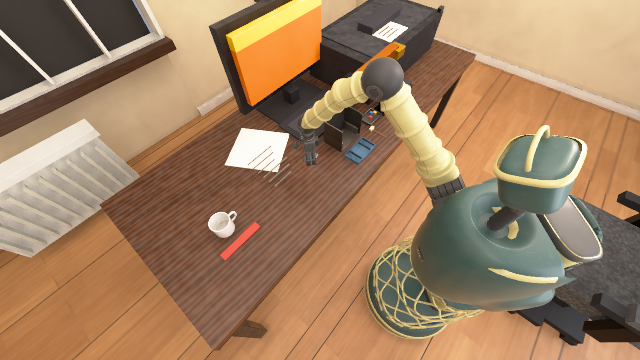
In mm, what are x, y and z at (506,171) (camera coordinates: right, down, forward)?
(406, -19, 551)

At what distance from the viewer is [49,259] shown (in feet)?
6.47

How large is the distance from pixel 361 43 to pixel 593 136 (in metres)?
2.70

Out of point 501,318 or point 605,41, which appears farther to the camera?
point 605,41

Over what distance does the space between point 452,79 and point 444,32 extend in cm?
201.4

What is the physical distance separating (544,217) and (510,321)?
4.664 feet

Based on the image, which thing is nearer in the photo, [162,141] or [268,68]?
[268,68]

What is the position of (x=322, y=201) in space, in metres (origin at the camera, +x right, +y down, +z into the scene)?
(0.013, 0.114, 1.340)

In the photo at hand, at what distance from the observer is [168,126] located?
2.62 metres

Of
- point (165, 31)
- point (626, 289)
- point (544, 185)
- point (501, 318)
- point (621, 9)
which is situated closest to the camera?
point (544, 185)

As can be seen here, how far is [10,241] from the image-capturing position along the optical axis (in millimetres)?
1725

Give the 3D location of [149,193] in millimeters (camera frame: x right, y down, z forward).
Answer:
(-932, 74, 1385)

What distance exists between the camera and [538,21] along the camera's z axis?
8.824 feet

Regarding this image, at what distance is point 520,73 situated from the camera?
121.16 inches

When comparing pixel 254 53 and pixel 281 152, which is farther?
pixel 281 152

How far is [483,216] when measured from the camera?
0.79 meters

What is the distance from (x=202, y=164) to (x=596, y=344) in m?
2.71

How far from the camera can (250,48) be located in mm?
1273

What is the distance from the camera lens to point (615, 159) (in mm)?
2400

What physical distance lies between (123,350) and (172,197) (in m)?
1.15

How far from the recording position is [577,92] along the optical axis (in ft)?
9.33

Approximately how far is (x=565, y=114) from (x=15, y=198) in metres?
4.79

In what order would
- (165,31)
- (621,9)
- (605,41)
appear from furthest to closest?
1. (605,41)
2. (621,9)
3. (165,31)
